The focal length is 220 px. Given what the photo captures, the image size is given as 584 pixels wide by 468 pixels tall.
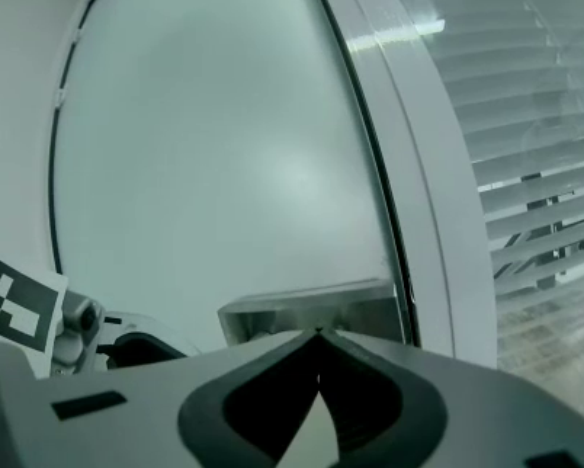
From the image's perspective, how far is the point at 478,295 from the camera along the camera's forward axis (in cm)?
10.7

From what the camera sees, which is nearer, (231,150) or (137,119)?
(231,150)

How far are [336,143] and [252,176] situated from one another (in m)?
0.084

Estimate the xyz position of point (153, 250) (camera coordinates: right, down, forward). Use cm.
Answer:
(-18.6, 2.4, 27.6)

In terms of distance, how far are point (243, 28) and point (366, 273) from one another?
29.5 cm

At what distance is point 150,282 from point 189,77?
0.275 meters

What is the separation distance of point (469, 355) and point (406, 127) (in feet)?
0.524

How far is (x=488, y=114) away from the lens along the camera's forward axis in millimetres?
106

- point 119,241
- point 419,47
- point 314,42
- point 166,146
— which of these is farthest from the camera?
point 119,241

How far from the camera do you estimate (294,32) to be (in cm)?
17.1

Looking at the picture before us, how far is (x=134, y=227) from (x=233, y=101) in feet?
0.748

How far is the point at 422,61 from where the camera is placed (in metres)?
0.107

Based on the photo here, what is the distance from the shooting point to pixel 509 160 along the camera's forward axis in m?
0.104

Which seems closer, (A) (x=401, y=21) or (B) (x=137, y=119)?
(A) (x=401, y=21)

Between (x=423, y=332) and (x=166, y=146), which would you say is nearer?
(x=423, y=332)

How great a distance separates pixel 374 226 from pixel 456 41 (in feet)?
0.547

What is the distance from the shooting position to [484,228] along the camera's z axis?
0.338 ft

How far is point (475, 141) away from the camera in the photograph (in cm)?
11.1

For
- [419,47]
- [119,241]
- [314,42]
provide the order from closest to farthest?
1. [419,47]
2. [314,42]
3. [119,241]

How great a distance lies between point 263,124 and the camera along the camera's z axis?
0.632 ft

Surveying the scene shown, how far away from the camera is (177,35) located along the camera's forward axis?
238 millimetres

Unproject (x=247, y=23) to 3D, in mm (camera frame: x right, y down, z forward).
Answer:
(-59, -238, 191)

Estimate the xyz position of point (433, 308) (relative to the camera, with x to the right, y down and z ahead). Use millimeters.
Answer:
(89, 50, 120)
